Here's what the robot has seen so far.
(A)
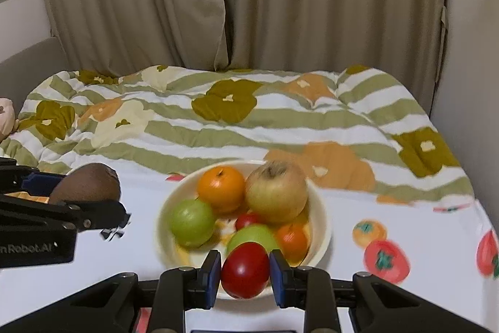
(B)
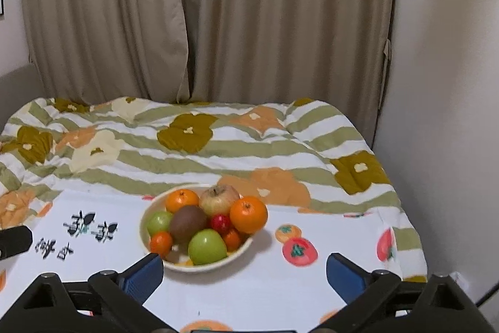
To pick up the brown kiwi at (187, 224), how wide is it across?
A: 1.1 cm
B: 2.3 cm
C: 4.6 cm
C
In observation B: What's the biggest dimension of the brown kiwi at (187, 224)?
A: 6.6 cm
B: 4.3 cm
A
